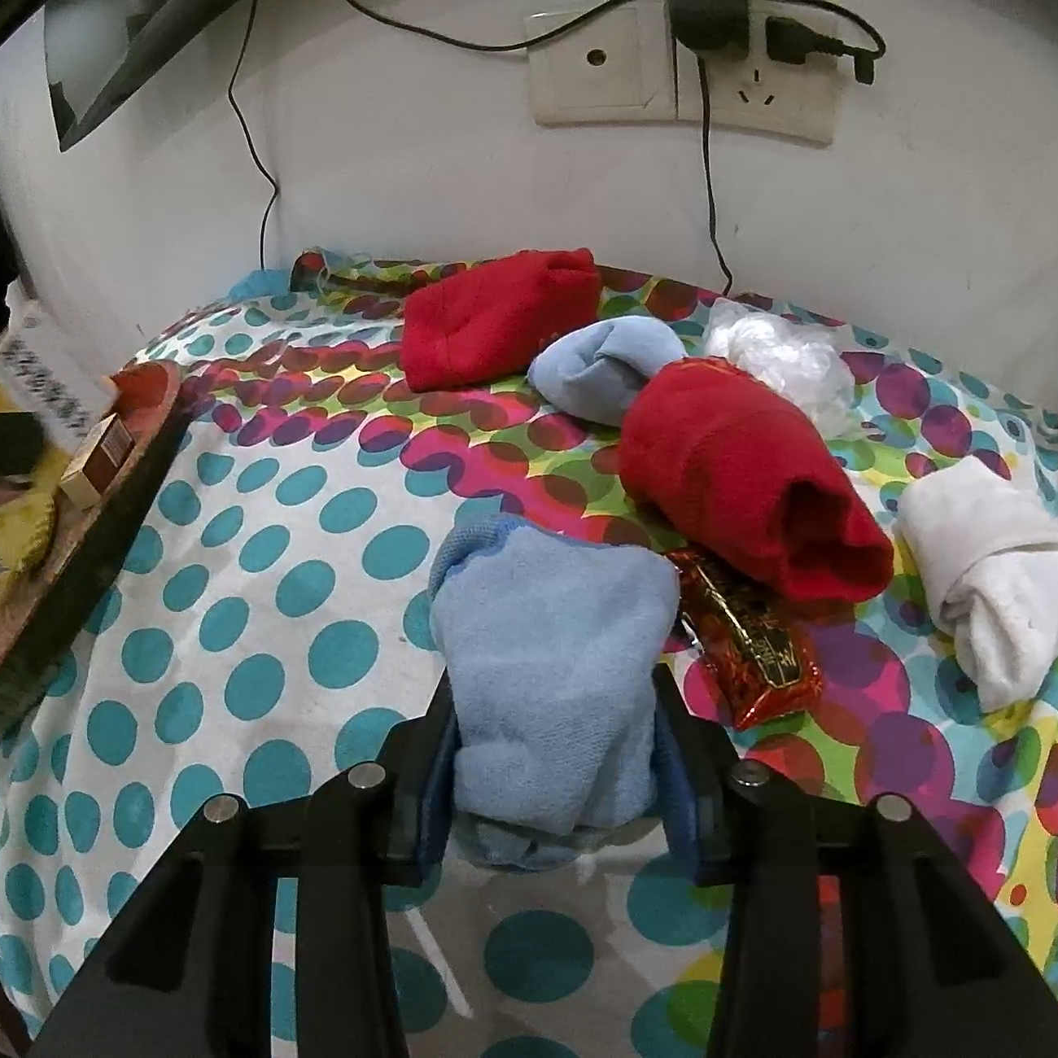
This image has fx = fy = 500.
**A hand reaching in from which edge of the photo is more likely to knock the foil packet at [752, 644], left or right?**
right

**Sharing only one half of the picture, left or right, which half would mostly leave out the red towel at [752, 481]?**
left

